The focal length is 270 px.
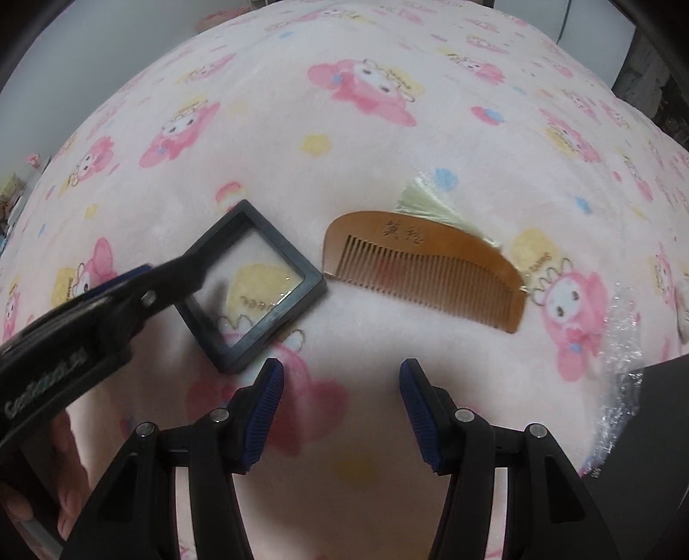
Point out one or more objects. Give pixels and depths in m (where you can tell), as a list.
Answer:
- pale tassel (426, 198): 0.140 m
- wooden comb (426, 267): 0.133 m
- black container (646, 431)
- clear window (254, 284)
- blanket (388, 108): 0.149 m

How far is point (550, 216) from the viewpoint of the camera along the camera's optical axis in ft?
0.465

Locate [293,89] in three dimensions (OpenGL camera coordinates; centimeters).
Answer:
(-3.4, 14.9, -14.8)

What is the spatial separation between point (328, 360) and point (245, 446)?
62 millimetres

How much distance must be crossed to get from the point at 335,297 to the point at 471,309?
0.235ft

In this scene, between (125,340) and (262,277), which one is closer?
(125,340)

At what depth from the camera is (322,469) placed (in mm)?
106

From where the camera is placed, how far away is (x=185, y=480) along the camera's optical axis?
0.102m

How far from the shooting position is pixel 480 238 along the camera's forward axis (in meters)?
0.138

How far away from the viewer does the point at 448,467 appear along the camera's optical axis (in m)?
0.061

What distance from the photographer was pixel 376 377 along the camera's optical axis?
0.389ft

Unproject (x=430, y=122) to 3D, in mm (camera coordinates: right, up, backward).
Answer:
(67, 127, -158)

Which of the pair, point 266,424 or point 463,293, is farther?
point 463,293

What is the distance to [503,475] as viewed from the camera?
97mm

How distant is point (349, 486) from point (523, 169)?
0.780 ft

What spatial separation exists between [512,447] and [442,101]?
24.4cm

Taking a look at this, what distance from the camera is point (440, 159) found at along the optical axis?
0.490 ft

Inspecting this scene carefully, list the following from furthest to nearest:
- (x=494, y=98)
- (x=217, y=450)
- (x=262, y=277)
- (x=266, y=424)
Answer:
(x=494, y=98), (x=262, y=277), (x=266, y=424), (x=217, y=450)
